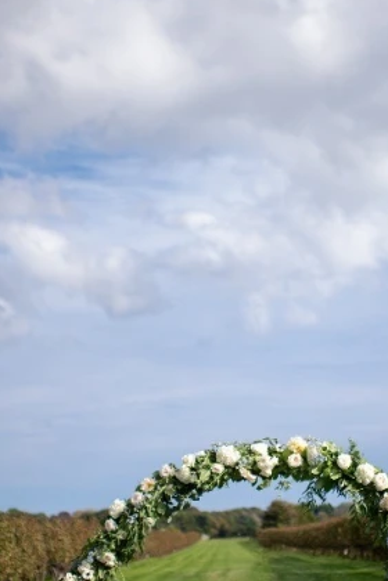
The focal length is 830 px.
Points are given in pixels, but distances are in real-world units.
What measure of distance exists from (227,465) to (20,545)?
92.7 feet

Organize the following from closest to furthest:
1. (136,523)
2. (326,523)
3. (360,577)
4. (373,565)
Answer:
(136,523) → (360,577) → (373,565) → (326,523)

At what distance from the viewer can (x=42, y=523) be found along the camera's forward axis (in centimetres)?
4478

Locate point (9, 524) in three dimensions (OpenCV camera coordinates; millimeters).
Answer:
(-7701, 9880, 34399)

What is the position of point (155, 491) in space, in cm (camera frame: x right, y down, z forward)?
(-46, 245, 989)

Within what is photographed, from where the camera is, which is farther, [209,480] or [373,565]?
[373,565]

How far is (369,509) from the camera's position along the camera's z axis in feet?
31.5

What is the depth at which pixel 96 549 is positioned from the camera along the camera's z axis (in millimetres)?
9738

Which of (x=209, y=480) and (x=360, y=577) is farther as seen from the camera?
(x=360, y=577)

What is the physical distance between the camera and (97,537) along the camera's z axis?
9.88 m

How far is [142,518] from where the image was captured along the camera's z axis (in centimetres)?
979

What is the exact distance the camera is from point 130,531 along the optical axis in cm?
976

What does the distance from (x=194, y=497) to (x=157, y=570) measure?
1685 inches

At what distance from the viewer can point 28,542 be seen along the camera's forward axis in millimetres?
36626

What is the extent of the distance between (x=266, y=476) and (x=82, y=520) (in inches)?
1828

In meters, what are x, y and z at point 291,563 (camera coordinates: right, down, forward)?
(6.16, 17.39, 51.11)

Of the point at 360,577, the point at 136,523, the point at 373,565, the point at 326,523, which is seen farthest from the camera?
the point at 326,523

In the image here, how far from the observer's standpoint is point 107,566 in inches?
380

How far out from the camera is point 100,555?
9.65 m

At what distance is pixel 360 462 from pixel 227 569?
1531 inches

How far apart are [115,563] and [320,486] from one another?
2.61 meters

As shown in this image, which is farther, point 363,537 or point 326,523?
point 326,523

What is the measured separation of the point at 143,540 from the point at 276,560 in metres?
48.7
